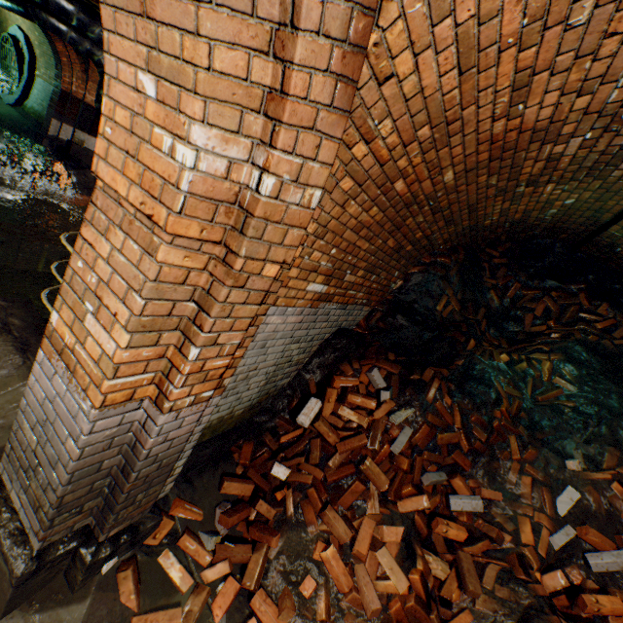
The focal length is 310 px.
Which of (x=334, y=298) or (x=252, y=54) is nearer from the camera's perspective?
(x=252, y=54)

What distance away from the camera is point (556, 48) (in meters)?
1.58

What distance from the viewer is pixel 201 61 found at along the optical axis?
3.40ft

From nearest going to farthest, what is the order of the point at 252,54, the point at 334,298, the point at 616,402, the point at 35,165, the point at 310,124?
the point at 252,54, the point at 310,124, the point at 334,298, the point at 616,402, the point at 35,165

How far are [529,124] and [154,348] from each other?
286cm

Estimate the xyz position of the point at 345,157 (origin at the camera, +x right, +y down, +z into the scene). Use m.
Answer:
(0.20, -0.92, 1.85)

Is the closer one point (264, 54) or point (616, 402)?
point (264, 54)

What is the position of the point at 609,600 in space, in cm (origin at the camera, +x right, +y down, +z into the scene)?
(257, 249, 268)

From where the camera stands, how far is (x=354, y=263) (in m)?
3.21

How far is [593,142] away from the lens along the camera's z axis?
2451 millimetres

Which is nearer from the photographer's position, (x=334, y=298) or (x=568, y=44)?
(x=568, y=44)

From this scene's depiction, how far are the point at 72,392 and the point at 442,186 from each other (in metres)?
3.17

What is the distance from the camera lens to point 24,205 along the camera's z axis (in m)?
11.2

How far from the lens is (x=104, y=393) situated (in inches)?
61.4

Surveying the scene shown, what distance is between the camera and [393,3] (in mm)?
1191

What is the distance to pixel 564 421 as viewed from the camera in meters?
3.85

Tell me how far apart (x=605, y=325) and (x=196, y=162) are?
19.1ft

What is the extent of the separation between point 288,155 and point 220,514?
9.66ft

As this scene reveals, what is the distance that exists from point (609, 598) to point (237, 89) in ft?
15.2

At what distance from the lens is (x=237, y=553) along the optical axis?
2629 mm

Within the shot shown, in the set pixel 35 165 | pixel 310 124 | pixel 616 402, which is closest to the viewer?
pixel 310 124

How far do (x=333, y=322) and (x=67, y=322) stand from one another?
2713mm

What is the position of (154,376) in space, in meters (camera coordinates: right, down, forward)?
(-0.89, 0.37, 1.76)
